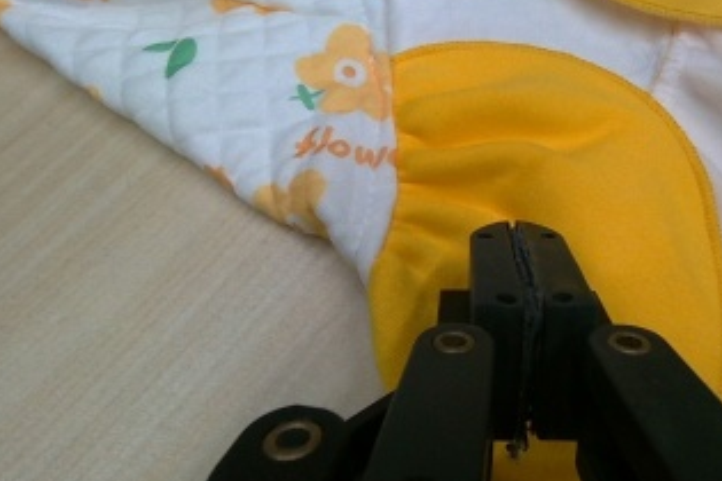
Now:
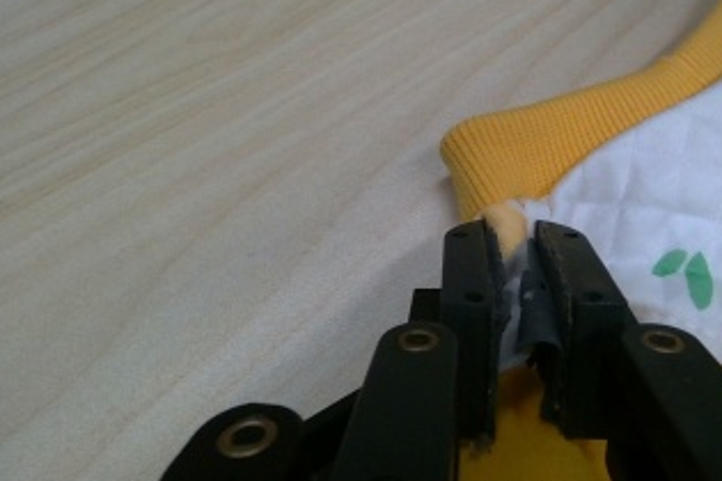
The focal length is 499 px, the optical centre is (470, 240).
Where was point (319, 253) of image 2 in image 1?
out of view
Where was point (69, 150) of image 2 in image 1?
out of view
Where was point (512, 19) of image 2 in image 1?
out of view
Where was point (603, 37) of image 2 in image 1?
out of view
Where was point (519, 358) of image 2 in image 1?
moved
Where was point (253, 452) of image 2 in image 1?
on the gripper
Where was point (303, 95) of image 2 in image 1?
out of view
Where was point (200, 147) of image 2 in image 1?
out of view
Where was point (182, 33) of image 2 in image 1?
out of view
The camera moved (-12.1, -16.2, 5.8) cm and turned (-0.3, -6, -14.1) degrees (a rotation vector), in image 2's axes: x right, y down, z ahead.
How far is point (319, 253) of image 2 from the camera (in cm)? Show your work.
In image 1: out of view, so can't triangulate
Depth by eye ≈ 11.6 cm
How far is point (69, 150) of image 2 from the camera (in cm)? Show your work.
In image 1: out of view, so can't triangulate
Depth by eye ≈ 12.2 cm
